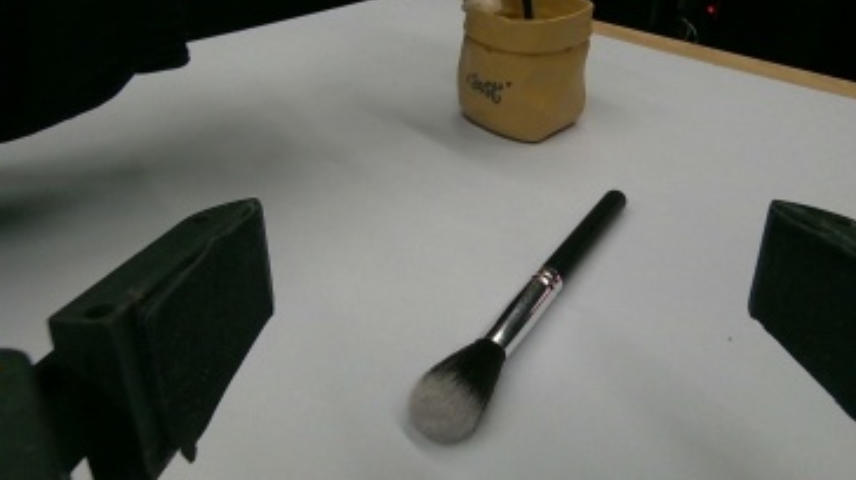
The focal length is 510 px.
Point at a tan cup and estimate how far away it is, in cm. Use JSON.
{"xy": [523, 60], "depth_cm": 29.2}
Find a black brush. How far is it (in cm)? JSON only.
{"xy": [452, 391], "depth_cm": 15.9}
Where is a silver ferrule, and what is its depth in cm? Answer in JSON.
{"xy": [532, 300], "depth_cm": 19.6}
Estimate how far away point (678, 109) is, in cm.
35.6
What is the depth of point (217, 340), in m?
0.072
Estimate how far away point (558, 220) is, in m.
0.256
